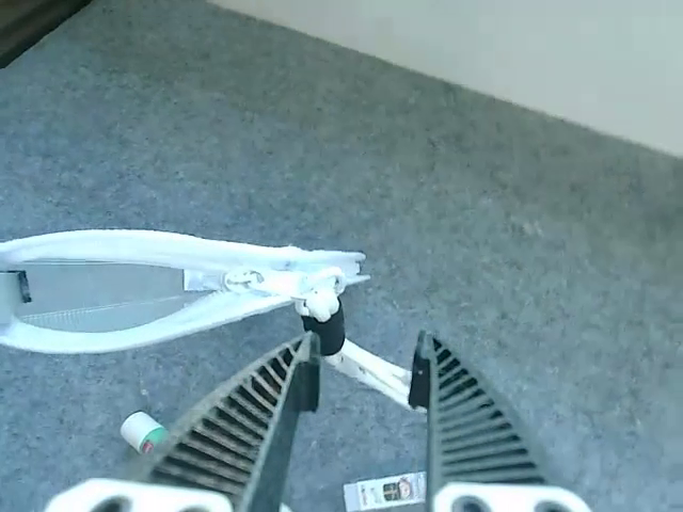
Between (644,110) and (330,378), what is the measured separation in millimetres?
333

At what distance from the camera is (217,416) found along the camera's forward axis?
0.312 feet

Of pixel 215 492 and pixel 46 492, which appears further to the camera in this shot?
pixel 46 492

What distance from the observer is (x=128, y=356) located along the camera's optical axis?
359mm

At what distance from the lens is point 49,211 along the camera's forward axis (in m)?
0.432

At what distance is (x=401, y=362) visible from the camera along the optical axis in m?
0.339

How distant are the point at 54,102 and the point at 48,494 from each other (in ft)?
1.276

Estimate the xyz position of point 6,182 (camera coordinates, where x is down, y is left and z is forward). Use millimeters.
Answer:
(-70, 328, 454)

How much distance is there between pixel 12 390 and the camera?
13.90 inches

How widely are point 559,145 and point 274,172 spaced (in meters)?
0.255

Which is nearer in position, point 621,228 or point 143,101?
point 621,228

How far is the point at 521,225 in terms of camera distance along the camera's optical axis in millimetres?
389

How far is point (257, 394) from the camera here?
102 mm

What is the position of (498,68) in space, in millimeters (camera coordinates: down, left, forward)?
(-172, -132, 442)

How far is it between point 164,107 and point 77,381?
10.97 inches

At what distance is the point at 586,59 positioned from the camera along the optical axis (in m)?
0.389

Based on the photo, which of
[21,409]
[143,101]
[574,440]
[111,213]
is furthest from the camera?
[143,101]

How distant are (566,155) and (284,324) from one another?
282mm

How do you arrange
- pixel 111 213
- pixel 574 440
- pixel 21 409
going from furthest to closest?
pixel 111 213
pixel 21 409
pixel 574 440

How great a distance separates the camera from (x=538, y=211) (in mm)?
395

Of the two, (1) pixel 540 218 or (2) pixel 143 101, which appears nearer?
(1) pixel 540 218

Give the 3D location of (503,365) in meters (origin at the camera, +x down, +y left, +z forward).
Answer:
(0.075, -0.103, 0.333)

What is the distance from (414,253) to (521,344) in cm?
10.4
